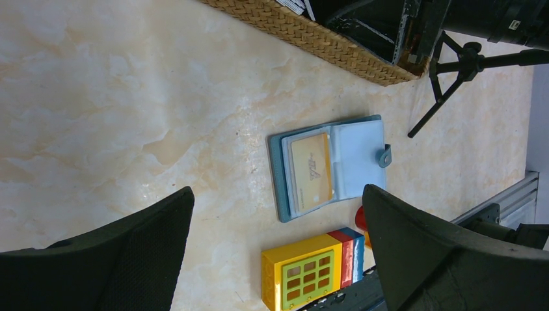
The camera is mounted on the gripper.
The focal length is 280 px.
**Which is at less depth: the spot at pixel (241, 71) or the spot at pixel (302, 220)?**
the spot at pixel (241, 71)

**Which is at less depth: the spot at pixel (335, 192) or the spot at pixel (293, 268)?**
the spot at pixel (293, 268)

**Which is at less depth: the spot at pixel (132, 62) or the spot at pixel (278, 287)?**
the spot at pixel (132, 62)

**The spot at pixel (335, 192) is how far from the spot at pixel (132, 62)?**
roughly 26.3 centimeters

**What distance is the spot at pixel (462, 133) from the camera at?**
roughly 50.2 centimeters

